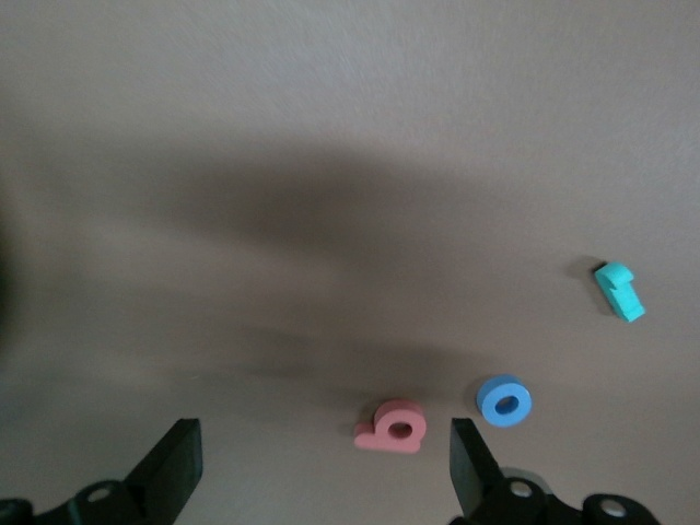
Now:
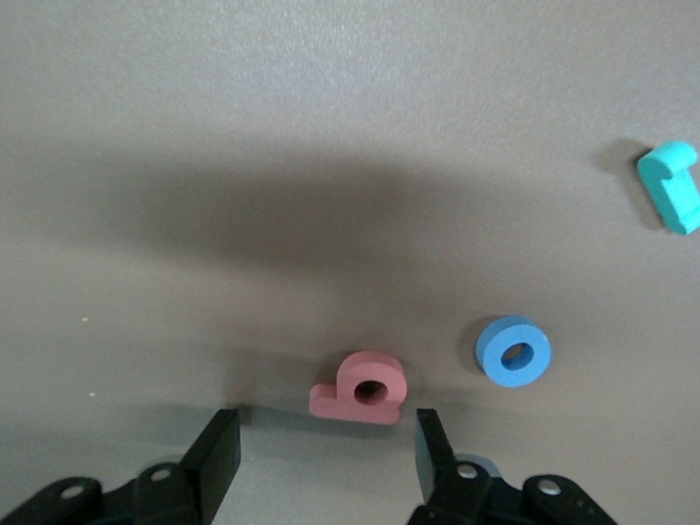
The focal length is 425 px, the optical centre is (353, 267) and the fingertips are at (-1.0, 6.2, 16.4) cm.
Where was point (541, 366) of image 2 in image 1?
[524, 413]
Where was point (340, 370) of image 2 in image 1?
[377, 414]
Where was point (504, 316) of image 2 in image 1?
[499, 375]
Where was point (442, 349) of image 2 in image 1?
[452, 398]
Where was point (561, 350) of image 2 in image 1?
[539, 402]
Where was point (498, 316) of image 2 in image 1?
[494, 375]
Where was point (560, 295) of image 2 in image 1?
[539, 361]
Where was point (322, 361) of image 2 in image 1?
[363, 406]
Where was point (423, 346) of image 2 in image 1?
[438, 395]
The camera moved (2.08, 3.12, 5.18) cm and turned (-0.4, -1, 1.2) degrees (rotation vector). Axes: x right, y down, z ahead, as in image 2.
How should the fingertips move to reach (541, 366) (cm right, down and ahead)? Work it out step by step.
In image 1: (524, 413)
Lens distortion: small
With the camera's turn undone = (524, 413) rotated by (0.4, 1, -1.2) degrees = (535, 407)
Disparity in y = 407 − 366 = 41 px
Pixels from centre = 407 − 267 = 140 px
Depth = (focal length × move down − pixels from centre × move ahead) ÷ disparity = (425 × 3.12 − 140 × 5.18) ÷ 41 = (1326 − 725.2) ÷ 41 = 600.8 ÷ 41 = 14.7 cm
Right of the camera = (x − centre x) × depth ÷ focal length = (541 − 353) × 14.7 ÷ 425 = 6.5 cm
Down from the camera = (y − centre y) × depth ÷ focal length = (366 − 267) × 14.7 ÷ 425 = 3.4 cm
From the fingertips = (right, down, depth) − fingertips = (6.5, 3.4, 14.7) − (-1.0, 6.2, 16.4) = (7.5, -2.8, -1.7) cm
Is that point where the fingertips would close? no
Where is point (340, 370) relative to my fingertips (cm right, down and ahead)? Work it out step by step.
In image 1: (377, 414)
Lens distortion: small
With the camera's turn undone = (377, 414) rotated by (0.4, 1, -1.2) degrees = (387, 410)
Disparity in x = 387 − 340 = 47 px
Pixels from centre = 387 − 353 = 34 px
Depth = (focal length × move right − pixels from centre × move ahead) ÷ disparity = (425 × 2.08 − 34 × 5.18) ÷ 47 = (884 − 176.12) ÷ 47 = 707.88 ÷ 47 = 15.1 cm
Right of the camera = (x − centre x) × depth ÷ focal length = (340 − 353) × 15.1 ÷ 425 = -0.5 cm
Down from the camera = (y − centre y) × depth ÷ focal length = (370 − 267) × 15.1 ÷ 425 = 3.7 cm
From the fingertips = (right, down, depth) − fingertips = (-0.5, 3.7, 15.1) − (-1.0, 6.2, 16.4) = (0.5, -2.5, -1.3) cm
Is that point where the fingertips would close? no
